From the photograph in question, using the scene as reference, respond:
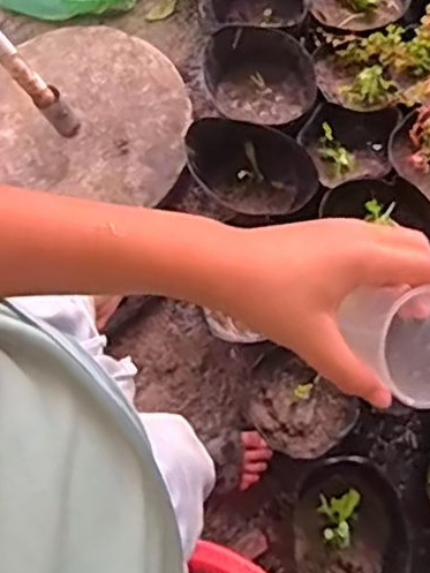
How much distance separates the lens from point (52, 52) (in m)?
1.349

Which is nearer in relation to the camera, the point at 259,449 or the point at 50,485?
the point at 50,485

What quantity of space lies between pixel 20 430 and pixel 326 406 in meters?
0.927

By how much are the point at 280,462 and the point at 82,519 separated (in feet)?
3.189

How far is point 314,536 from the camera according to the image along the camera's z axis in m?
1.204

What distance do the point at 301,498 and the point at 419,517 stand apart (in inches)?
7.89

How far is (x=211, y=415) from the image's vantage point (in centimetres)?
128.5

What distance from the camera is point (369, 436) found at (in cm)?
125.6

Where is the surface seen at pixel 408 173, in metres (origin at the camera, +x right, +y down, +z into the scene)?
(0.342, -0.199, 1.239)

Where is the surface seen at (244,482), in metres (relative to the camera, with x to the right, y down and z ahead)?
(0.053, 0.306, 1.218)

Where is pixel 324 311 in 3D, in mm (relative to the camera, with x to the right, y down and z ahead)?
(56, 12, 368)

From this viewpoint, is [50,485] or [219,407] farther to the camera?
[219,407]

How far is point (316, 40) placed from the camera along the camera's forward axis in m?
1.251

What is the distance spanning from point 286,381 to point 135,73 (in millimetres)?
629

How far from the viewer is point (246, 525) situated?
4.102 ft

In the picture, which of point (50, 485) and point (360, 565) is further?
point (360, 565)

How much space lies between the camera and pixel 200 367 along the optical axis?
1.293 m

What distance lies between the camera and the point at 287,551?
122.4 centimetres

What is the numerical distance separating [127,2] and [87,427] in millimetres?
1212

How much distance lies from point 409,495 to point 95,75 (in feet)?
3.023

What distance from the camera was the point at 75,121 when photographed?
1.281 metres
